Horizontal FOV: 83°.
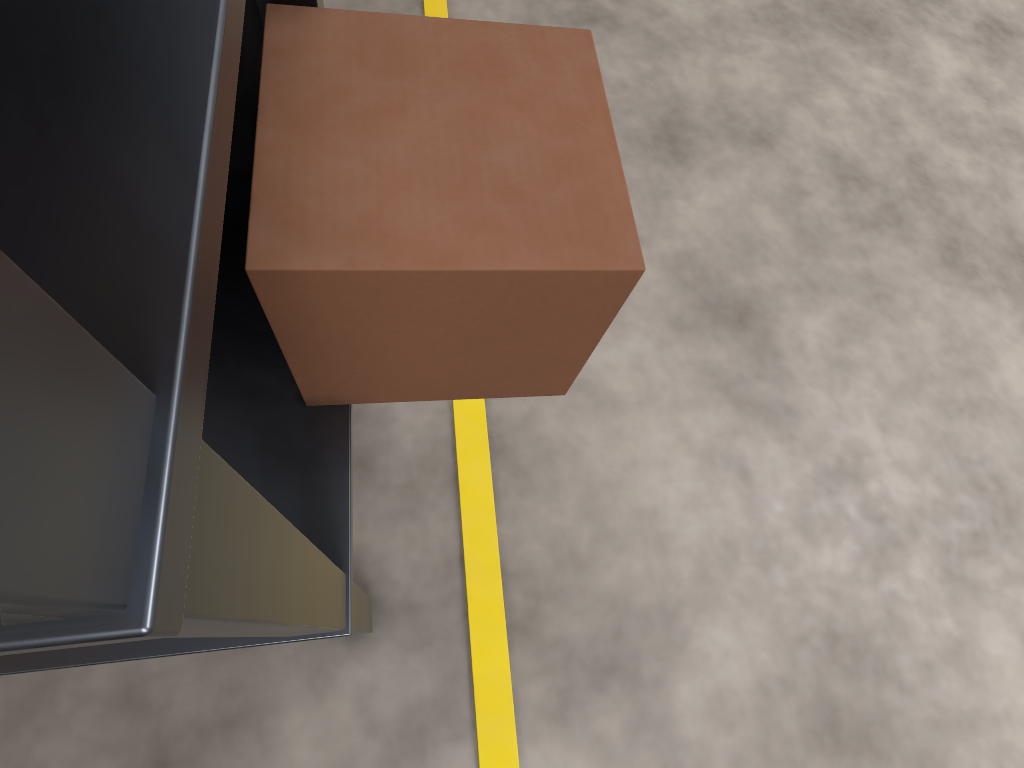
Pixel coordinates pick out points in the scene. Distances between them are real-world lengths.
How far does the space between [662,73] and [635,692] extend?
4.813 ft

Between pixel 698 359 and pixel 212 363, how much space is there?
921 mm

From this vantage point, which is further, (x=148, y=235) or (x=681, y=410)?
(x=681, y=410)

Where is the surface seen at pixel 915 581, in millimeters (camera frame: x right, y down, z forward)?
(755, 370, 1088)

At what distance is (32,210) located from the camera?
6.06 inches

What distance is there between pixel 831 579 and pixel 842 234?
0.83 meters

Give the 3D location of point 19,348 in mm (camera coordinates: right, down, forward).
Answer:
(-76, -6, 90)

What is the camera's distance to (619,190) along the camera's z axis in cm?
45.8

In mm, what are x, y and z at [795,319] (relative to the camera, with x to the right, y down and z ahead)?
(628, -143, 1288)

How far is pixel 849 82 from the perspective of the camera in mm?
1656

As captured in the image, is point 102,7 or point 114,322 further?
point 102,7

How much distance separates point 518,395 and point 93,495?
0.54 m

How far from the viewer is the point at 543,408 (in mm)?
1107

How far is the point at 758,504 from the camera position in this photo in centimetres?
109.9

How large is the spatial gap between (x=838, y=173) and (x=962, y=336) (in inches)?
19.72

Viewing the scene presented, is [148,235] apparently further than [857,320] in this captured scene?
No

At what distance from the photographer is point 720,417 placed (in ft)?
3.81

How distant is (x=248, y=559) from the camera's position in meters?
0.21

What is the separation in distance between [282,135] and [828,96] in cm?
170.1

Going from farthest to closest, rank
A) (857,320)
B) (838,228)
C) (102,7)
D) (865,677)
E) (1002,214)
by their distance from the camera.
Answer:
1. (1002,214)
2. (838,228)
3. (857,320)
4. (865,677)
5. (102,7)

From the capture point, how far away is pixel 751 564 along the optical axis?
1.05 metres

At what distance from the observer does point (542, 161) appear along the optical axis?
17.98 inches

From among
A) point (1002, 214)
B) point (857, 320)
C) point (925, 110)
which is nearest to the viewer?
point (857, 320)
